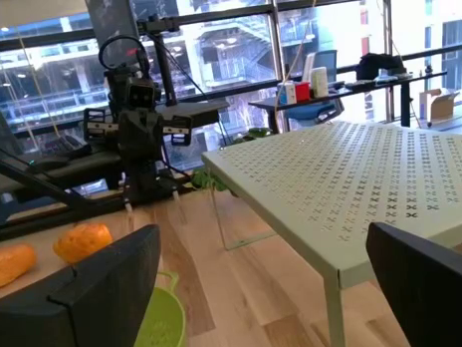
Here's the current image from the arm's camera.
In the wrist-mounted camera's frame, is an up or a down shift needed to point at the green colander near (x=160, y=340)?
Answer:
Down.
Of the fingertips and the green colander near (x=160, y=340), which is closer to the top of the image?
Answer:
The fingertips.
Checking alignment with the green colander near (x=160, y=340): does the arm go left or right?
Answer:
Left.
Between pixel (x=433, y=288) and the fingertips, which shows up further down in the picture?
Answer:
Pixel (x=433, y=288).
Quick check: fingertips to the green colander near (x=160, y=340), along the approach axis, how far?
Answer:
12.9 cm.
